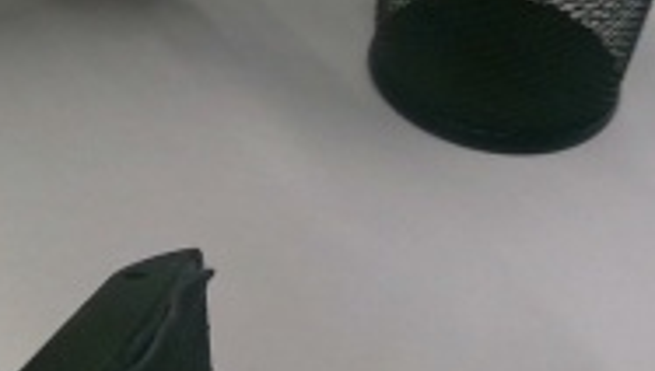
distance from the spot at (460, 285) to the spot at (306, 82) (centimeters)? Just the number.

9.1

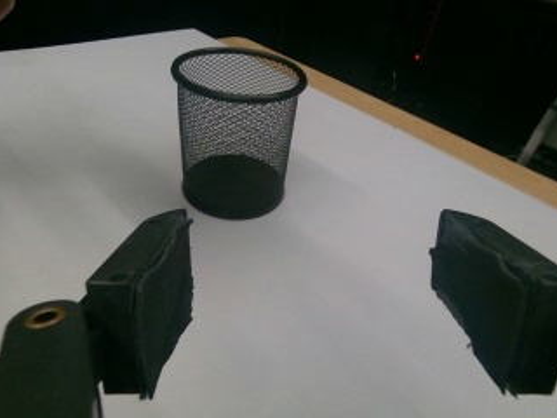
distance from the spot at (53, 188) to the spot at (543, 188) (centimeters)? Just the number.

47.9

